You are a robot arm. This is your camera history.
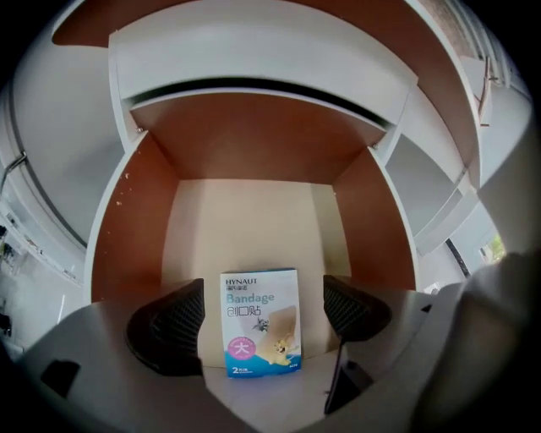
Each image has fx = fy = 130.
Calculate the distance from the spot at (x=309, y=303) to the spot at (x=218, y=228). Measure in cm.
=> 17.8
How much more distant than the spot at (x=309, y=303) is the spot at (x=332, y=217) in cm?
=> 5.3
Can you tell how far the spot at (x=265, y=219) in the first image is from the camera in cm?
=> 19.8
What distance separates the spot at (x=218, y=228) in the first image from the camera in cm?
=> 18.3
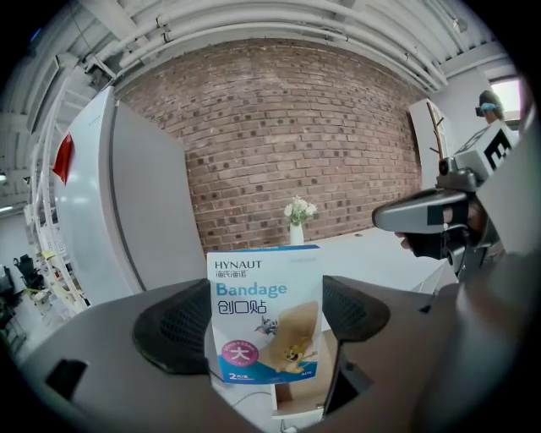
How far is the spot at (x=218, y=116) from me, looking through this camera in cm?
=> 68.7
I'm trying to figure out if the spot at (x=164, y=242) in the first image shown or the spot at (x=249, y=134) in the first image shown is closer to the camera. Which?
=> spot at (x=249, y=134) in the first image shown
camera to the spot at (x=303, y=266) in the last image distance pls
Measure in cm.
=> 7.9
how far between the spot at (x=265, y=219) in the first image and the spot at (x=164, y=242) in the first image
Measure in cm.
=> 16.3
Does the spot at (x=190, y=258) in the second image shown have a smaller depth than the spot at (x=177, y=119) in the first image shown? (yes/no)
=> No.
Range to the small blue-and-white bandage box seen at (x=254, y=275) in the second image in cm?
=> 7.6
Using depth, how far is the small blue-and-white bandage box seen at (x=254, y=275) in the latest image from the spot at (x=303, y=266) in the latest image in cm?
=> 3.2
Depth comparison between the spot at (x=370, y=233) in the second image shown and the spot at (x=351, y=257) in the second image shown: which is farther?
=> spot at (x=370, y=233) in the second image shown
